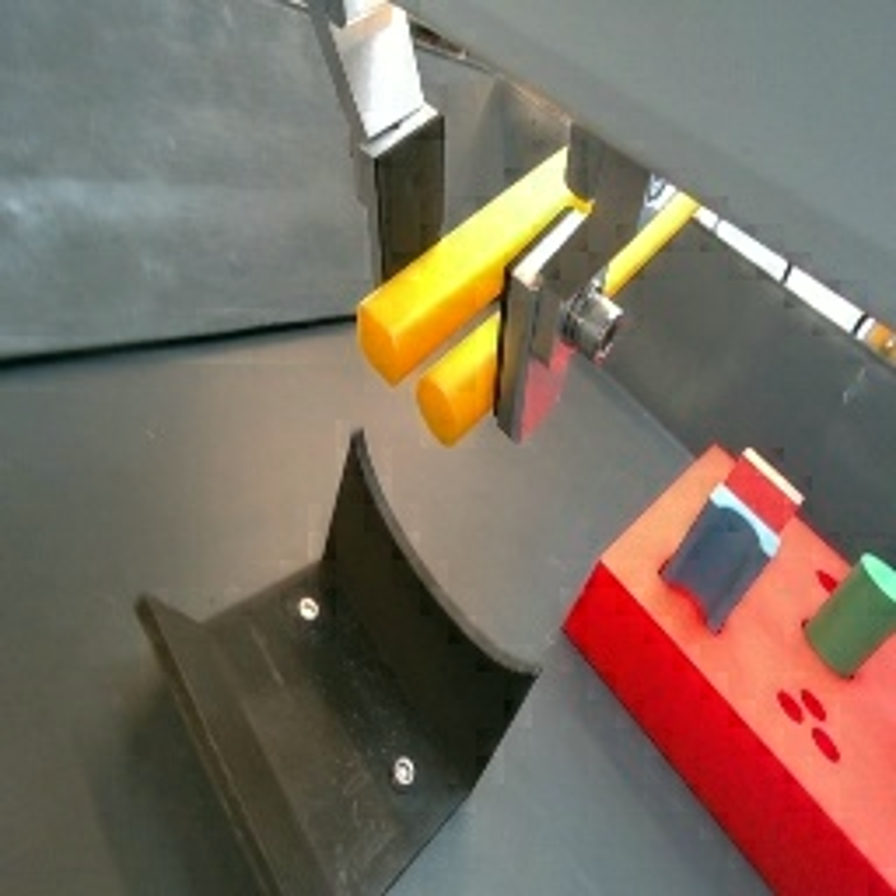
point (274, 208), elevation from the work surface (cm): 5.5
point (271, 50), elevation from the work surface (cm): 12.3
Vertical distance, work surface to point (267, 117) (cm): 9.3
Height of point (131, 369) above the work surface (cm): 0.0
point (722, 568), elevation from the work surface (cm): 7.5
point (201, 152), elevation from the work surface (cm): 7.5
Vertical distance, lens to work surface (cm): 23.1
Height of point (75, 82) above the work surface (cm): 9.4
